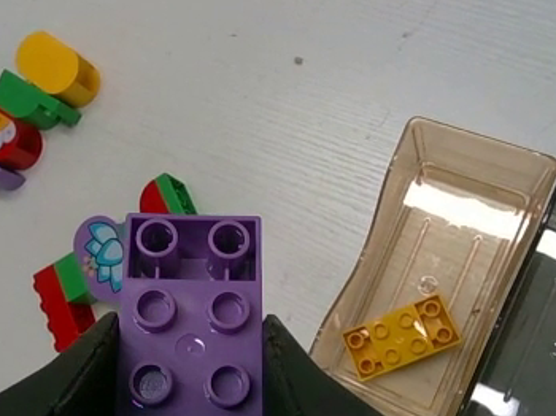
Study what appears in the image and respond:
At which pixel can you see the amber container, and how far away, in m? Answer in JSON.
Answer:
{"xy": [455, 235], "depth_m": 0.398}

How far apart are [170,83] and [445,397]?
294 millimetres

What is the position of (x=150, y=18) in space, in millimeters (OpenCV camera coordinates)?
(-101, -148, 494)

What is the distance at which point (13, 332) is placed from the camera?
46.6 cm

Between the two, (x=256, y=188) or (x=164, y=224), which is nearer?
(x=164, y=224)

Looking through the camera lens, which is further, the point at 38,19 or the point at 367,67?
the point at 38,19

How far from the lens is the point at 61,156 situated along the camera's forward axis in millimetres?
489

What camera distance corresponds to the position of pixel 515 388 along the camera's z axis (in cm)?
37.0

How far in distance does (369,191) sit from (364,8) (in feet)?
0.42

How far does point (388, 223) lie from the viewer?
0.41 m

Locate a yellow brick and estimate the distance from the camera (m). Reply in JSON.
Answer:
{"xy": [402, 334], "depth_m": 0.371}

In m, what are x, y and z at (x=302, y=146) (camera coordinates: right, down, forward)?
(0.016, -0.041, 0.438)

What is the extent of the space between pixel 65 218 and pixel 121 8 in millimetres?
174

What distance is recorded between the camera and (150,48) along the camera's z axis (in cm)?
48.8

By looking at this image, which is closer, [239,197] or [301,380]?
[301,380]

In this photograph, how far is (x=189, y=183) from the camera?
1.490 ft

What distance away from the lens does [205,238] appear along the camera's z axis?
14.7 cm

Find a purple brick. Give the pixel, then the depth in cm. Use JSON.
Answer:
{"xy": [186, 338], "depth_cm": 13.1}

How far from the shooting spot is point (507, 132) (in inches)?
15.96
